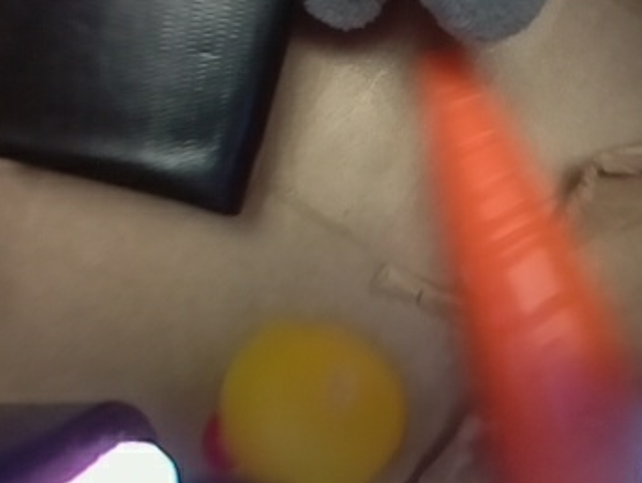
> From the viewpoint of this shot, is the spot at 47,186 under 3.8 in away?
Options: No | Yes
No
> Please tell me the depth of the spot at 410,149 as seen from the camera.
Options: 5.2 in | 3.1 in | 1.9 in | 1.1 in
5.2 in
> I want to know how far the spot at 637,282 is from the camera.
Options: 5.0 in | 2.7 in
5.0 in
> Estimate how far from the lens the spot at 558,171 is.
Options: 2.6 in | 5.0 in | 9.6 in
5.0 in
> Guess how far the spot at 59,215 is from the lens.
Options: 3.0 in | 5.4 in
5.4 in
